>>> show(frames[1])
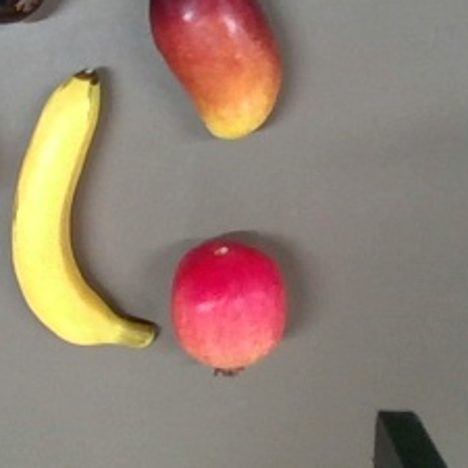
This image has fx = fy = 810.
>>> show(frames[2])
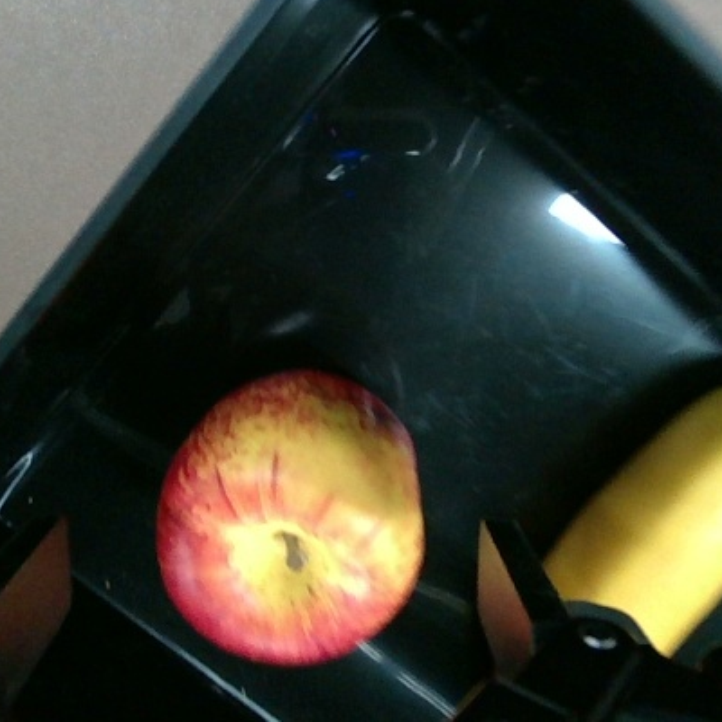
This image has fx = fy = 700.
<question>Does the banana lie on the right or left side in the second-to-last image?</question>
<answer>left</answer>
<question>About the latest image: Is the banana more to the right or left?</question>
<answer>right</answer>
